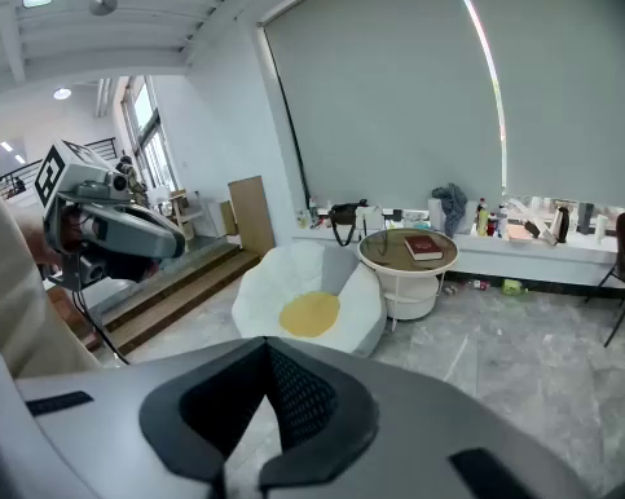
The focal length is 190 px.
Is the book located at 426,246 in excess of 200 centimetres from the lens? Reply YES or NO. NO
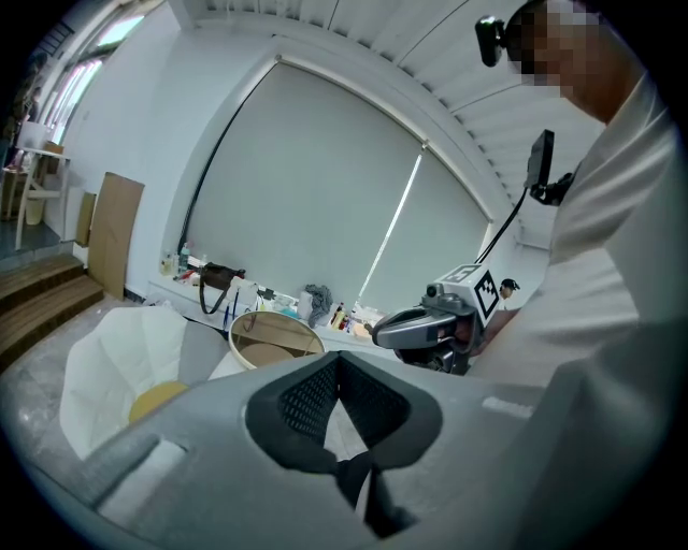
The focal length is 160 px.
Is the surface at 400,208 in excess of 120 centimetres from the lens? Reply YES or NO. YES
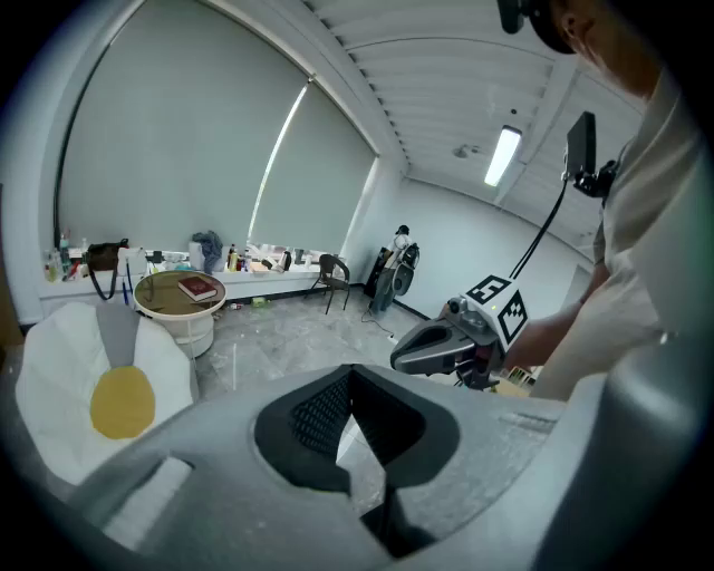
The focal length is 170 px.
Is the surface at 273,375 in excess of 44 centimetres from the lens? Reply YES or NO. YES
